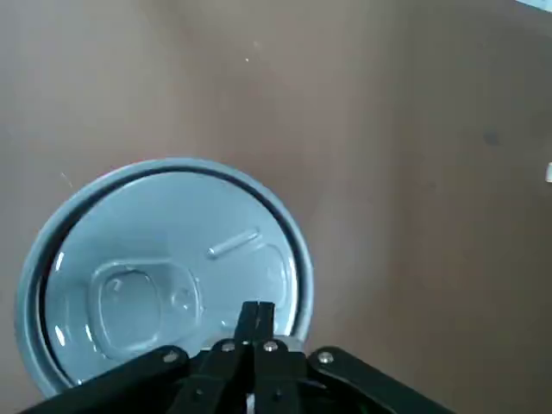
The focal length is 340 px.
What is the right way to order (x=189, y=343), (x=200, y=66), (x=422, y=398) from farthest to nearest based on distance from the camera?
(x=200, y=66)
(x=189, y=343)
(x=422, y=398)

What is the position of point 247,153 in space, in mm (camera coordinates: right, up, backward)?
(-39, 74, -428)

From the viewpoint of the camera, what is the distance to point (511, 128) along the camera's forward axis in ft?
1.962

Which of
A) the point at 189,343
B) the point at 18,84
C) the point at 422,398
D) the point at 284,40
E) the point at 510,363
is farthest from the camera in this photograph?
the point at 510,363

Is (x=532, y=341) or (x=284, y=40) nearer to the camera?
(x=284, y=40)

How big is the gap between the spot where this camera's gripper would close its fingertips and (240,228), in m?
0.051

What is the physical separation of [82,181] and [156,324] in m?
0.259

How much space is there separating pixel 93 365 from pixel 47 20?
37.6 centimetres

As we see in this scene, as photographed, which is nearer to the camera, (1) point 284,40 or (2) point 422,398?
(2) point 422,398

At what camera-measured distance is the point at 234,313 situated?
7.05 inches

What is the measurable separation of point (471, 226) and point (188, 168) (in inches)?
20.95

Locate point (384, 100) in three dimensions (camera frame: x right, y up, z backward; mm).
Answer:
(161, 168, -504)

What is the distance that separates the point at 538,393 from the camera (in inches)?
23.63

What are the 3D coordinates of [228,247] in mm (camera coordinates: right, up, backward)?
(-26, -20, -183)

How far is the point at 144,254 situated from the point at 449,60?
1.931 ft

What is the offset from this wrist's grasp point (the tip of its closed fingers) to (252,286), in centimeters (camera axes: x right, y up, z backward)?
(-0.5, 1.0, -2.6)

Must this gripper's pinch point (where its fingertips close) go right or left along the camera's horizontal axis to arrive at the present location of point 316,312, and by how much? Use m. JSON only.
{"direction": "right", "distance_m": 0.061}

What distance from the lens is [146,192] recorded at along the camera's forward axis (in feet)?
0.574

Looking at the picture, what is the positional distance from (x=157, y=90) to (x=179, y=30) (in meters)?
0.081

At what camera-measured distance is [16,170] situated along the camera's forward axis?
344mm

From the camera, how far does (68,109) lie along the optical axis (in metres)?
0.361

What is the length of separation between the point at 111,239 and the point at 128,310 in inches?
1.48

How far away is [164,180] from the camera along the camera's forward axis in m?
0.177

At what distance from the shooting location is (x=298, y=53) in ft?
1.503

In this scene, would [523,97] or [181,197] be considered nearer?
[181,197]

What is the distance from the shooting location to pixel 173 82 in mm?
400

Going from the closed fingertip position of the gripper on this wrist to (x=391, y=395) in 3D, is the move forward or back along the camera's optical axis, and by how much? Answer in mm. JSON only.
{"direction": "back", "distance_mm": 71}
